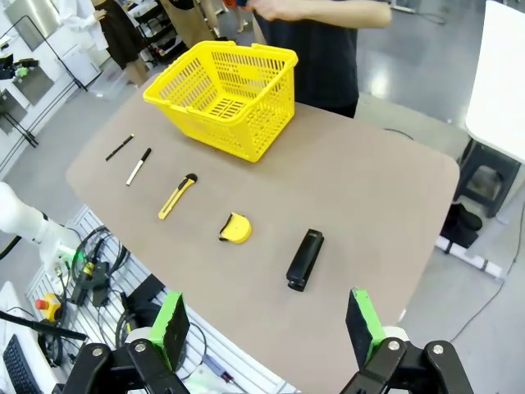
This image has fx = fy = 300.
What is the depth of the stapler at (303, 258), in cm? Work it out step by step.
Physical size ≈ 3.8 cm
Edges: (294, 255), (313, 263)
Size in pixels = √((313 − 294)² + (263 − 255)²) = 21 px
Distance = focal length × physical size / size in pixels = 300 × 3.8 / 21 = 54.3 cm
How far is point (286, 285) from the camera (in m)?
0.563
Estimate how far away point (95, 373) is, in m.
0.073
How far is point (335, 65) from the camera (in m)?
0.818
